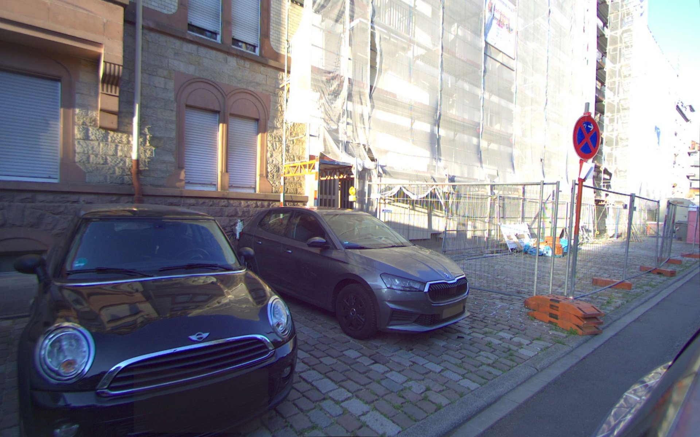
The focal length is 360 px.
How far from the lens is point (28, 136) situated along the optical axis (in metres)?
6.45

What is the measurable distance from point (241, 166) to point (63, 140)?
11.7 feet

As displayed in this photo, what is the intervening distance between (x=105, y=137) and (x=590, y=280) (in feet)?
34.9

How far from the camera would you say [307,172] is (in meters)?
8.28

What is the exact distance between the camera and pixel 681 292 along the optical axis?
7.36 metres

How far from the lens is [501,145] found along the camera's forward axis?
660 inches

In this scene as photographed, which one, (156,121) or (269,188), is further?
(269,188)

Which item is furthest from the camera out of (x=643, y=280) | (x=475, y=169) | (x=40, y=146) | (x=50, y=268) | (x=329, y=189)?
(x=475, y=169)

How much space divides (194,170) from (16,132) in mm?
3067

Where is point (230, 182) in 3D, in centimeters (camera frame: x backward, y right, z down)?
(-888, -282, -76)

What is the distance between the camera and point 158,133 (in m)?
7.65

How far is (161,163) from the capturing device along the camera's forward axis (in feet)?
25.2

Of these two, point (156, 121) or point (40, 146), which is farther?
point (156, 121)

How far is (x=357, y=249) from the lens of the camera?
4.36 metres

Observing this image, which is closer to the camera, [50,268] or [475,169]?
[50,268]

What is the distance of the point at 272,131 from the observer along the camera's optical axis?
369 inches

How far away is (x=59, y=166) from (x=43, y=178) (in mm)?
317

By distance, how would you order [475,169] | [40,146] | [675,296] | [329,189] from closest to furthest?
[40,146] < [675,296] < [329,189] < [475,169]

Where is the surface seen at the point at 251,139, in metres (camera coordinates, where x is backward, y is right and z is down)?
(-9.21, -2.39, -1.84)

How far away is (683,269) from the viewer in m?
10.4

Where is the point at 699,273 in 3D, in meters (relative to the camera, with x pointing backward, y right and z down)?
(-9.97, 9.77, 1.57)

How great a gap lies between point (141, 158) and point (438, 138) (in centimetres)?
820

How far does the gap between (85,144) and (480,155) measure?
45.8ft
